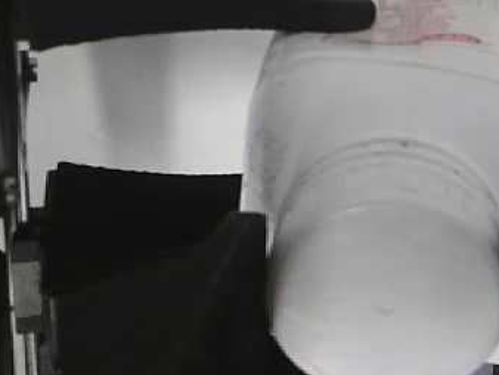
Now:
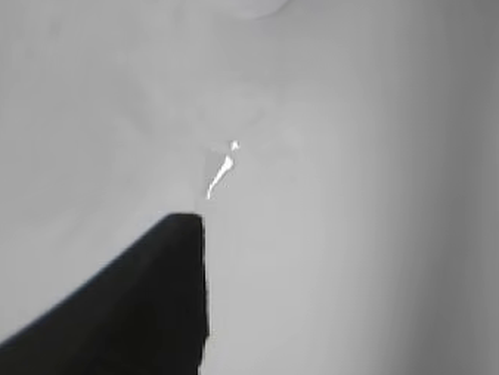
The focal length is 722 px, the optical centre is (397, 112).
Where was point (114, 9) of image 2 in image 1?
out of view
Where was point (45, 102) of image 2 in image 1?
out of view
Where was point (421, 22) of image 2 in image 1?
out of view
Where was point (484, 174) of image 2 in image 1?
out of view
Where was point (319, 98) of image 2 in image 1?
out of view
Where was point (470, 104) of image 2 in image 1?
out of view
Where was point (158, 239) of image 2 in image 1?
on the gripper
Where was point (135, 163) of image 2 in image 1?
out of view
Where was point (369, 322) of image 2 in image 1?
out of view
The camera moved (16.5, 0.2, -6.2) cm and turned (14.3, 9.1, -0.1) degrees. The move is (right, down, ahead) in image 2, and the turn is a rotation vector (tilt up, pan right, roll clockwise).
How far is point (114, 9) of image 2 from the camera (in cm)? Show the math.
In image 1: out of view, so can't triangulate
Estimated depth ≈ 27.5 cm
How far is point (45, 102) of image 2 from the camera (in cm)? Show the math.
In image 1: out of view, so can't triangulate
Estimated depth ≈ 28.0 cm
